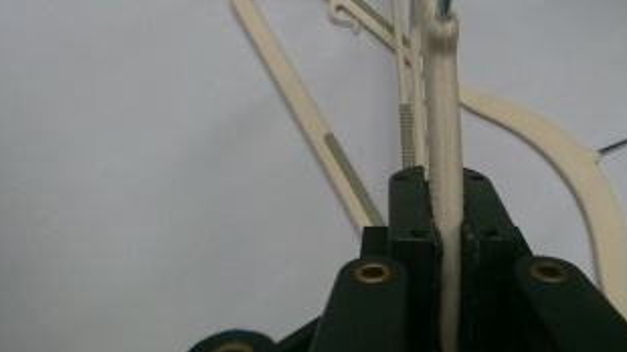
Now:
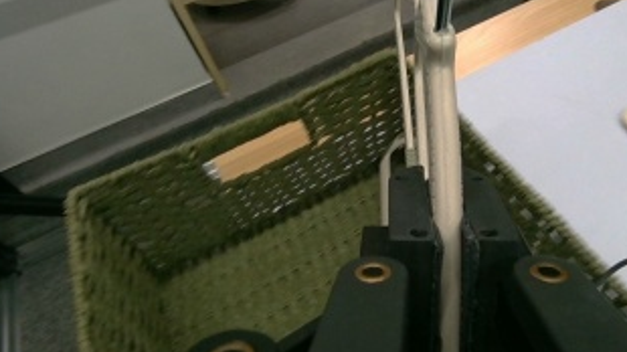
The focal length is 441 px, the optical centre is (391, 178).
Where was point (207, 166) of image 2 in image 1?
out of view
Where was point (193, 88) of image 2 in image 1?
out of view
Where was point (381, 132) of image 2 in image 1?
out of view
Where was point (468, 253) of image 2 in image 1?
on the gripper
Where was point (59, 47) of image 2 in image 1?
out of view
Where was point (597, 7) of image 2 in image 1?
out of view
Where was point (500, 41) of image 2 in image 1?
out of view
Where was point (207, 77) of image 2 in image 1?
out of view
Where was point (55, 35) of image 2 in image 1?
out of view
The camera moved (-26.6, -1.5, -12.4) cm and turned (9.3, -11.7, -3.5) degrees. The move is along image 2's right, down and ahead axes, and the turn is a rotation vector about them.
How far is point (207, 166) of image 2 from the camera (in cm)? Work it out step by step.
Match in image 1: out of view, so can't triangulate
Depth by eye: about 32.7 cm
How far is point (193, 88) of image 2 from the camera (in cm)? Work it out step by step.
Match in image 1: out of view, so can't triangulate
Depth by eye: about 142.9 cm
